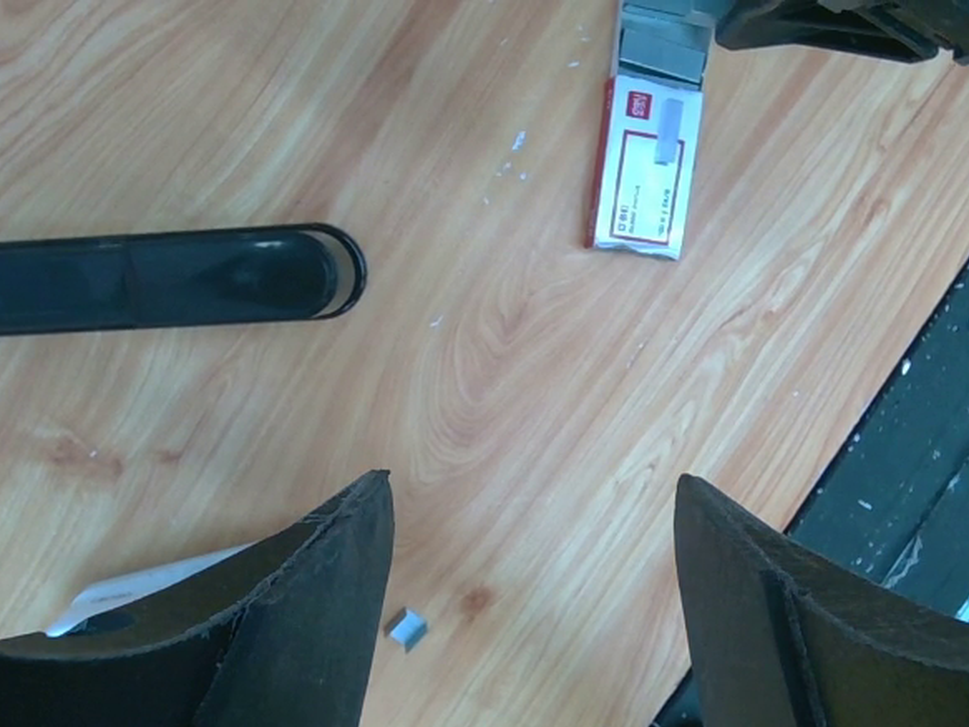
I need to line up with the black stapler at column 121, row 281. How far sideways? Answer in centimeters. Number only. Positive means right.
-12.7
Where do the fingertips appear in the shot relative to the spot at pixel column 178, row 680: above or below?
above
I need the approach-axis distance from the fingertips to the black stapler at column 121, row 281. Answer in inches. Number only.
3.4
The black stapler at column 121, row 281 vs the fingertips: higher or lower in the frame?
higher
